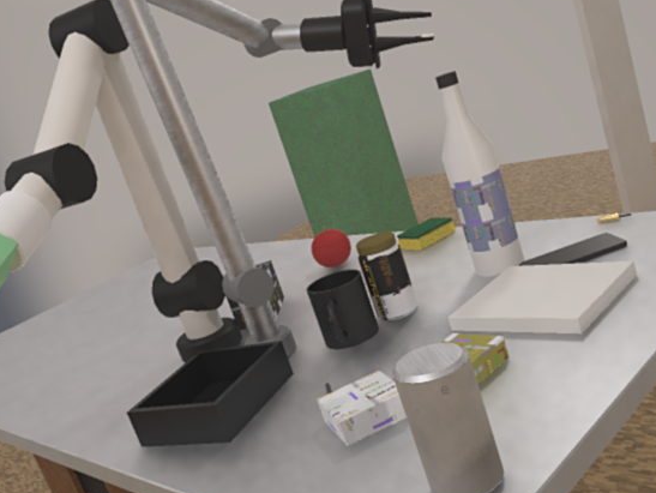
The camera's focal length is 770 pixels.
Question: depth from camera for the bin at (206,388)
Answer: 108.5 centimetres

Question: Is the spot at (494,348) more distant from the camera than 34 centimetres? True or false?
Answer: true

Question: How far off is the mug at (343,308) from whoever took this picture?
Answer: 105.1 centimetres

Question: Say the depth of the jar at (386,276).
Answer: 108.7 centimetres

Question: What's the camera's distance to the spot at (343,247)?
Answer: 145.2 centimetres

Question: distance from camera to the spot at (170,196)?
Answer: 117.7 centimetres

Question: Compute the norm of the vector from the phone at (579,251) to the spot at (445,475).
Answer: 56.6 centimetres

